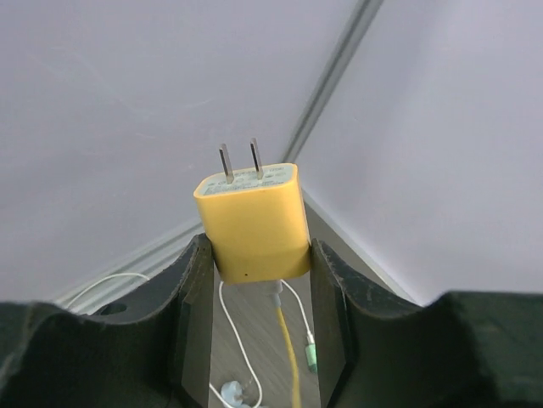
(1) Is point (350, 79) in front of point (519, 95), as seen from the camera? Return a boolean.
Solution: false
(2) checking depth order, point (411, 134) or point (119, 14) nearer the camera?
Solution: point (119, 14)
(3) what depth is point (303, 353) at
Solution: approx. 590 mm
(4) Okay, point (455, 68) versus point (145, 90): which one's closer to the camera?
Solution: point (145, 90)
